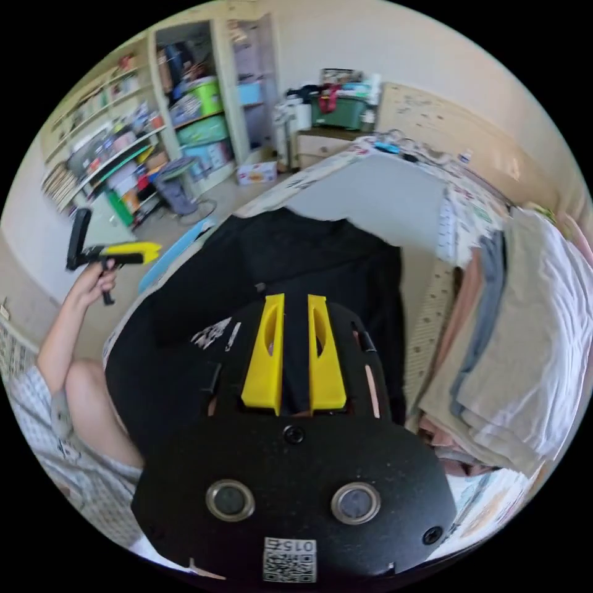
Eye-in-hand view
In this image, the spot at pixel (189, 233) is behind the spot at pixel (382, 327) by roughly 33 inches.
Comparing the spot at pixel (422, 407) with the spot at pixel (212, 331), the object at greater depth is the spot at pixel (212, 331).
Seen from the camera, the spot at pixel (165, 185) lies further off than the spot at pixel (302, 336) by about 45 inches.
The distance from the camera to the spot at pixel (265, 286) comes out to 21 inches.
